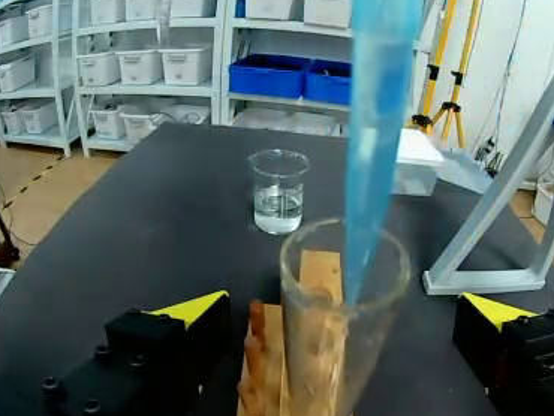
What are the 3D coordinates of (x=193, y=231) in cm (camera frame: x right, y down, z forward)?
(-10.1, 2.8, 37.4)

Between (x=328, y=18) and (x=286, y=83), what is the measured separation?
1.348 feet

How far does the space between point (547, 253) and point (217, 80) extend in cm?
178.1

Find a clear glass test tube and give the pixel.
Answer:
(337,346)

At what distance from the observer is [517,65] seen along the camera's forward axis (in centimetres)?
172.4

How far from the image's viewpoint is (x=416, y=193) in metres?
0.454

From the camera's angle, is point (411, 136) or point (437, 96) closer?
point (411, 136)

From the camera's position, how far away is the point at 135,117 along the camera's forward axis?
1893 mm

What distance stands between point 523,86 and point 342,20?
65.94 inches

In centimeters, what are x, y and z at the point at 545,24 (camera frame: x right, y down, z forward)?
(202.2, -145.3, 147.1)

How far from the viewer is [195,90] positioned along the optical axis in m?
1.765

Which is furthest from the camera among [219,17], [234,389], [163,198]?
[219,17]

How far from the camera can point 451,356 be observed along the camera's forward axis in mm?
230

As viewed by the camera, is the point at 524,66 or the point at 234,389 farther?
the point at 524,66

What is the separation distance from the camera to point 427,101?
147.9 cm

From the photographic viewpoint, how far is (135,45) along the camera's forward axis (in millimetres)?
2051

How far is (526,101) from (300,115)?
6.118 feet

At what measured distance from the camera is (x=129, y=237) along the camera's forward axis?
357 millimetres
